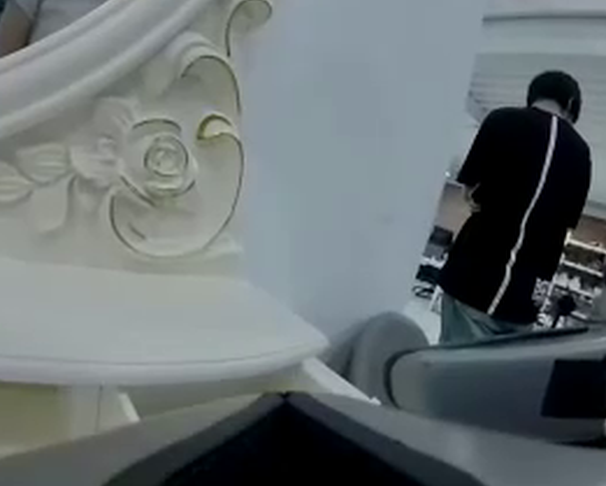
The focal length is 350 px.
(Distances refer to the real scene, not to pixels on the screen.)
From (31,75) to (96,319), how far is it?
16.2cm

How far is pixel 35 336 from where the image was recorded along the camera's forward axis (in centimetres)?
15.1

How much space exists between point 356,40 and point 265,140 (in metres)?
0.19

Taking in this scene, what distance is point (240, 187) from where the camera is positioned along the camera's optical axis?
315mm

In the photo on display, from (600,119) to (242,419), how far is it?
3958mm

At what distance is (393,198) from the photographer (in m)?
0.56

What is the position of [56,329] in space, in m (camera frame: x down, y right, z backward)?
(0.048, -0.134, -0.165)

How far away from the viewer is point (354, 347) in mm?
558

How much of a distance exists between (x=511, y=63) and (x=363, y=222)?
9.346 ft

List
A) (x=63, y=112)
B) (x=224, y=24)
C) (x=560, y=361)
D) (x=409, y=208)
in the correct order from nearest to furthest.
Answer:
(x=560, y=361) < (x=63, y=112) < (x=224, y=24) < (x=409, y=208)

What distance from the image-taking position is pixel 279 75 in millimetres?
348

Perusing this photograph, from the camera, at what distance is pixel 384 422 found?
3.42 inches

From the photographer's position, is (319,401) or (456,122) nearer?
(319,401)

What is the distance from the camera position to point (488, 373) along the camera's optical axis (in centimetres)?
10.5

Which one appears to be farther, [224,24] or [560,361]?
[224,24]

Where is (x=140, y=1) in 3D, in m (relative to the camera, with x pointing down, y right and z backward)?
(-0.169, -0.114, -0.201)

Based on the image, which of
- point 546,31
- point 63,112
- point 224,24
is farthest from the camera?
point 546,31

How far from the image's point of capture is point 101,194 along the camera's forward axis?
0.787 ft

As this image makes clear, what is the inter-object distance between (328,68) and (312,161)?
114 millimetres

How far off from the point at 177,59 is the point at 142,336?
202 mm

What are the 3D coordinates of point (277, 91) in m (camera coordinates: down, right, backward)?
(-0.161, -0.027, -0.353)

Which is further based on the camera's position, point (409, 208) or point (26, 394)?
point (409, 208)

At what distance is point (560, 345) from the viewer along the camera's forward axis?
10.1 centimetres
